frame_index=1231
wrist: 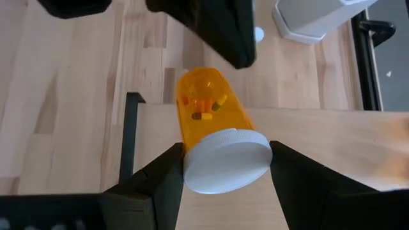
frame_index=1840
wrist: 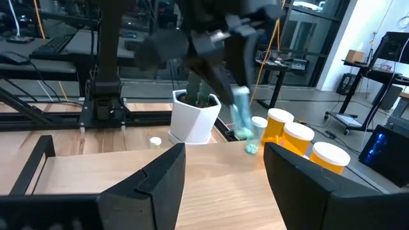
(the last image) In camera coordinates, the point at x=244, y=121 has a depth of 11.8 inches.
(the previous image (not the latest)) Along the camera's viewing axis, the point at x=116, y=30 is 15.9 inches out.
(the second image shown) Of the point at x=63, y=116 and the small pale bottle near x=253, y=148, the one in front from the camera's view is the small pale bottle near x=253, y=148.
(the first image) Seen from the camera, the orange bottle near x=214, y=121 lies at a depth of 4.0 inches.
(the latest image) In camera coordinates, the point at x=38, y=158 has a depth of 9.0 inches.
